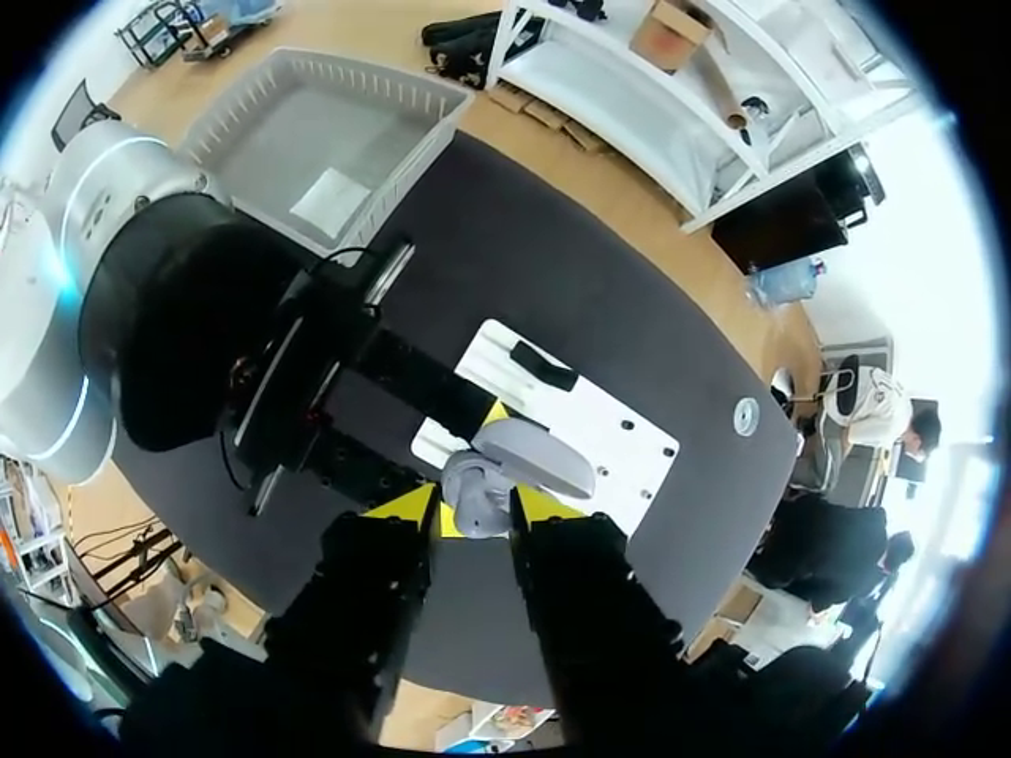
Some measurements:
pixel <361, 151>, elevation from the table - 0 mm
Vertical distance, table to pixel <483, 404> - 217 mm
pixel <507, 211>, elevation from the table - 0 mm
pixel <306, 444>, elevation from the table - 218 mm
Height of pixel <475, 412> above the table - 216 mm
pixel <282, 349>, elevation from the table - 227 mm
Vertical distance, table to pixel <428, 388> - 213 mm
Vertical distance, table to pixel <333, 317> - 221 mm
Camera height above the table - 339 mm
